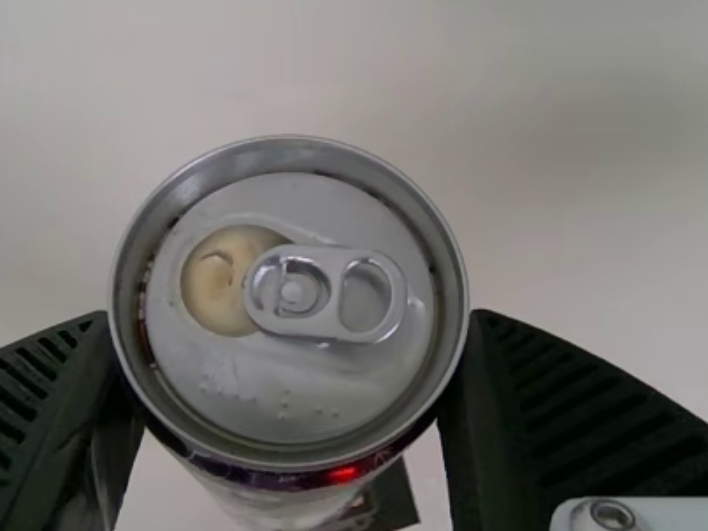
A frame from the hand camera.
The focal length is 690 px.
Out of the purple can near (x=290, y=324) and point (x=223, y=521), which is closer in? purple can near (x=290, y=324)
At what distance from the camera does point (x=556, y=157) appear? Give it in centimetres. 40.2
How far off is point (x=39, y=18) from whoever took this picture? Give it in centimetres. 36.2
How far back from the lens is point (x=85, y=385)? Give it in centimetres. 10.1
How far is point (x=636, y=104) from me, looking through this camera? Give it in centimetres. 42.8
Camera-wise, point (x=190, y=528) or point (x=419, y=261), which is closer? point (x=419, y=261)
